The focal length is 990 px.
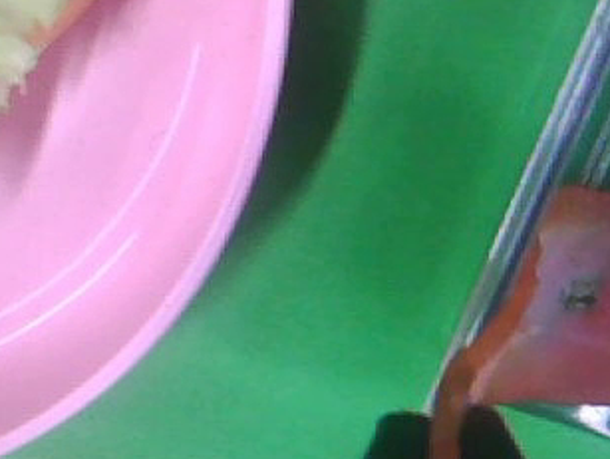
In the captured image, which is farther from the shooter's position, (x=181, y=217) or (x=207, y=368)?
(x=207, y=368)

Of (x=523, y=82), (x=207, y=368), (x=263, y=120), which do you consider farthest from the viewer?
(x=207, y=368)

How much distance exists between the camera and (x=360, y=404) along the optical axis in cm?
19.0

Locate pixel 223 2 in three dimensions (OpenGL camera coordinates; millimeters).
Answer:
(-12, 34, -154)

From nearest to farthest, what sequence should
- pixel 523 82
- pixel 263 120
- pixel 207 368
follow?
1. pixel 263 120
2. pixel 523 82
3. pixel 207 368

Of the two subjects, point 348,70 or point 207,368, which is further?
point 207,368

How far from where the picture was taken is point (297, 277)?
0.599 ft

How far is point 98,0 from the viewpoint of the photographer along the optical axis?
0.536 feet

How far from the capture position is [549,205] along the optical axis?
172 mm

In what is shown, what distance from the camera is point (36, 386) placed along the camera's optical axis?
175mm

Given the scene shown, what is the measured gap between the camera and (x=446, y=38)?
16.7 centimetres

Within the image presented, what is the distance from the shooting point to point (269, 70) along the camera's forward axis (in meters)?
0.14

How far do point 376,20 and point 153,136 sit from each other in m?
0.04

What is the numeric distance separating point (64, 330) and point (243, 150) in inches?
2.13

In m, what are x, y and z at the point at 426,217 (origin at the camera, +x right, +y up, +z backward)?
(0.022, 0.002, -0.177)

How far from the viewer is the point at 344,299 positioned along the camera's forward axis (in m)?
0.18

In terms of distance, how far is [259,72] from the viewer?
14.5cm

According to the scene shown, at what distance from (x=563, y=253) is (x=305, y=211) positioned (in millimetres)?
47

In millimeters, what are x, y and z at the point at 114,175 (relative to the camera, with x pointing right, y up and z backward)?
(-32, 9, -175)

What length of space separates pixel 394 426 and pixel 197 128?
0.230 ft

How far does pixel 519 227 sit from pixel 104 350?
0.07 metres
